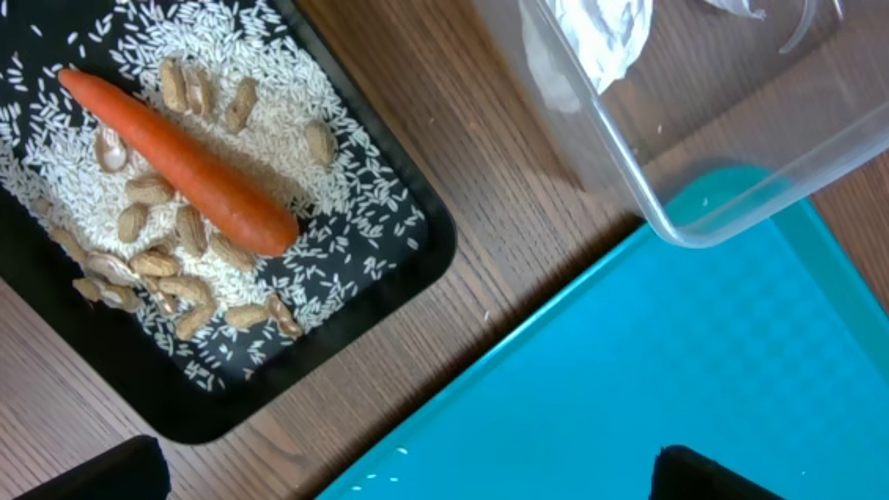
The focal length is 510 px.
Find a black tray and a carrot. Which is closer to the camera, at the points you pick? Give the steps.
Black tray: pixel (186, 414), depth ≈ 28.2 cm
Carrot: pixel (239, 206), depth ≈ 24.7 cm
Compare the depths: 24.7 < 28.2
Closer: carrot
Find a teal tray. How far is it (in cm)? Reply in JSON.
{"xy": [726, 351], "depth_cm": 31.0}
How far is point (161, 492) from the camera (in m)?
0.10
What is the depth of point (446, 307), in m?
0.30
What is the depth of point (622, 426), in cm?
31.8
